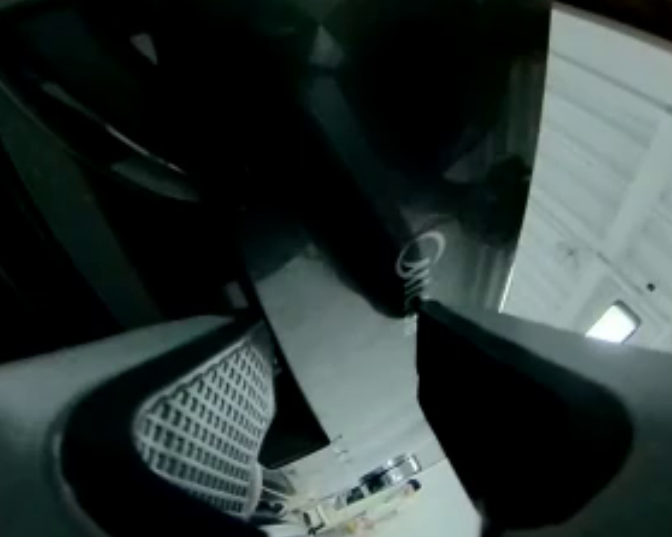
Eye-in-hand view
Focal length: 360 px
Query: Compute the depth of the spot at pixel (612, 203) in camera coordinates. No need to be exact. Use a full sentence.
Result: The camera is separated from the spot at pixel (612, 203) by 186 cm.
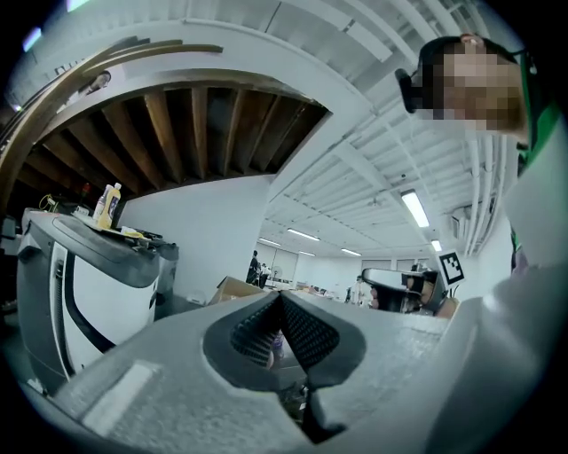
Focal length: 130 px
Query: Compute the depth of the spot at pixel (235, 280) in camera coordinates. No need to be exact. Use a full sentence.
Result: The camera is separated from the spot at pixel (235, 280) by 126 cm.
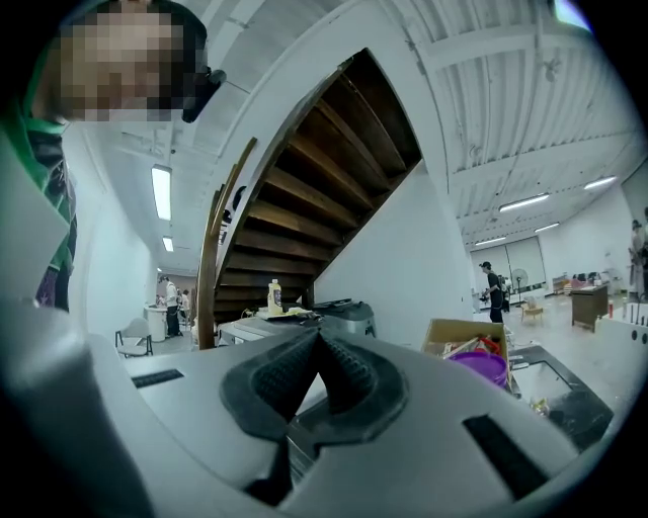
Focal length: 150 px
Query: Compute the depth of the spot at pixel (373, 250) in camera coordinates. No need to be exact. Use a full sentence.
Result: The camera is separated from the spot at pixel (373, 250) by 167 cm.
